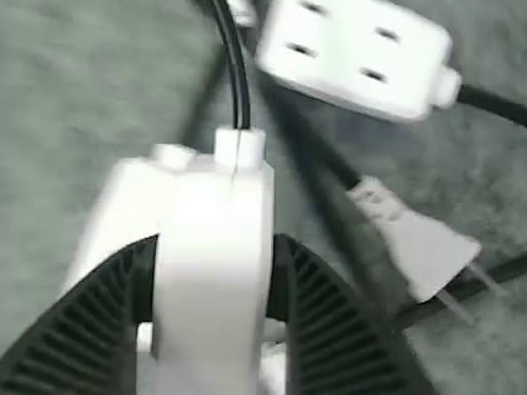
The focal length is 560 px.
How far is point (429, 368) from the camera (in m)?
0.181
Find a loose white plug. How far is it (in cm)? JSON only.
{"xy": [418, 256], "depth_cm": 17.0}
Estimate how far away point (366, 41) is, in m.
0.159
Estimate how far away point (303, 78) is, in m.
0.160
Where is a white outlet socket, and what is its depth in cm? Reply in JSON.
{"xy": [355, 39], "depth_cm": 15.9}
